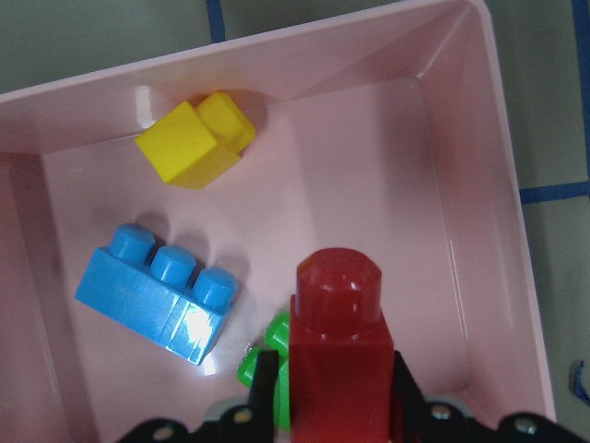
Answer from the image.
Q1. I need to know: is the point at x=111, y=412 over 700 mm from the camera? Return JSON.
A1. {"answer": false}

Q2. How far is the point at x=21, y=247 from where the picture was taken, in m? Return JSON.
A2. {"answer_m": 0.31}

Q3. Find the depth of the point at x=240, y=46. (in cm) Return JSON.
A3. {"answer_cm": 19}

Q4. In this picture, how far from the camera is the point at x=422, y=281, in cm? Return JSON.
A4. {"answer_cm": 30}

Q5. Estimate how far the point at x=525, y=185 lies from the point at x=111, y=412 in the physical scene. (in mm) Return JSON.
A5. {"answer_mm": 338}

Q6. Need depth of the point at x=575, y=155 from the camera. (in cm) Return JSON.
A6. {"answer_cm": 28}

